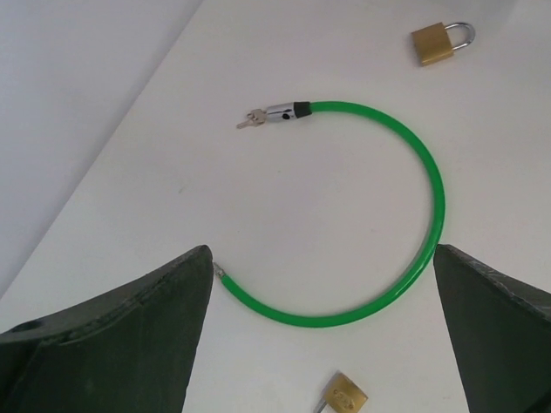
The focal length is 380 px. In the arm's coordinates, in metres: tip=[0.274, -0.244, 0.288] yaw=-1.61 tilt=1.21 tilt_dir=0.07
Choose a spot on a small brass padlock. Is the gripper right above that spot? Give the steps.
Small brass padlock: pixel (345, 397)
Spot straight below the gripper: (399, 298)
Gap right in the picture ~ -0.060 m
Gap up in the picture ~ -0.098 m
Picture right, in the arm's axes = (cos(yaw), sin(yaw)) = (cos(-1.61), sin(-1.61)) = (-0.039, -0.999)
Picture up, in the arm's axes = (-sin(yaw), cos(yaw)) = (0.999, -0.039)
Move = gap right * picture right + gap up * picture up = -0.060 * (-0.039, -0.999) + (-0.098) * (0.999, -0.039) = (-0.096, 0.064) m
Goal = tip + move = (0.274, -0.244) + (-0.096, 0.064) = (0.178, -0.180) m
Distance to move = sqrt((-0.096)**2 + 0.064**2) = 0.115 m
Lined up (within 0.02 m)? 0.115 >= 0.02, so no
